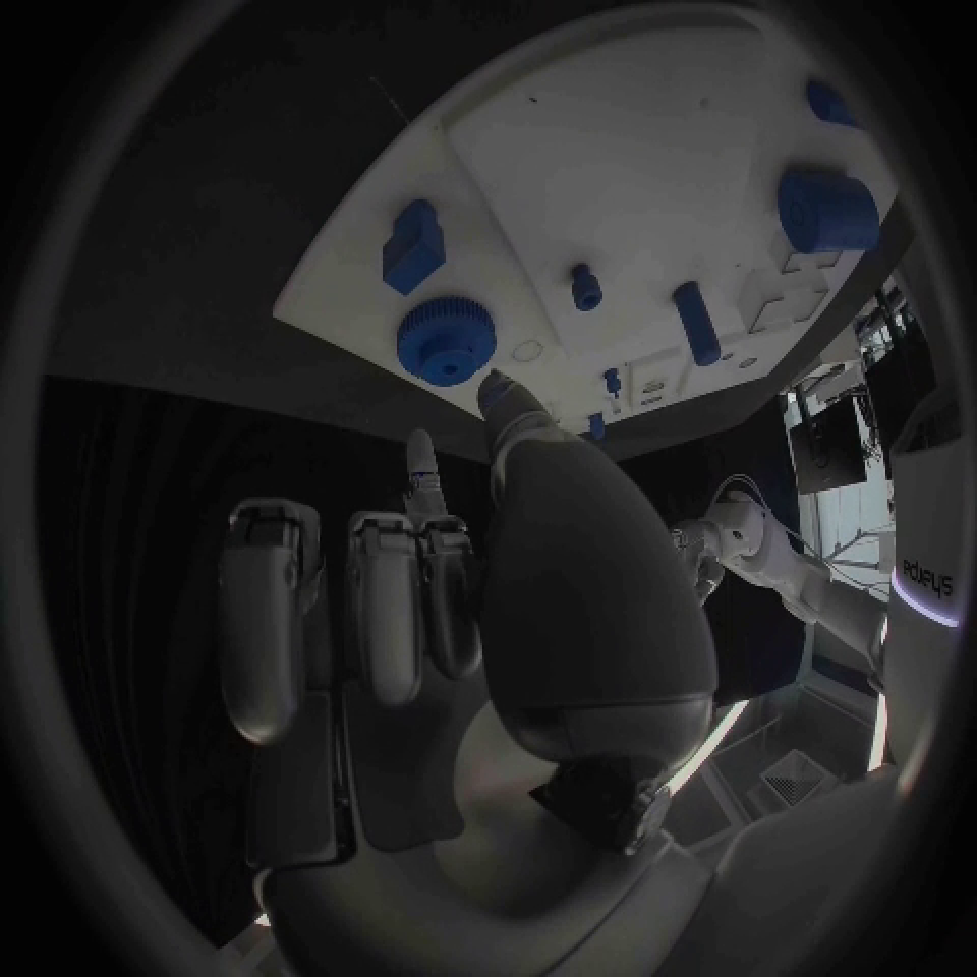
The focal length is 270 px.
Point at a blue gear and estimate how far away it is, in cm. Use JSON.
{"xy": [446, 336], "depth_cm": 13.8}
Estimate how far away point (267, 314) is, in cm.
11.2
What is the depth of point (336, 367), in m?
0.173
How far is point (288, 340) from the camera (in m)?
0.135
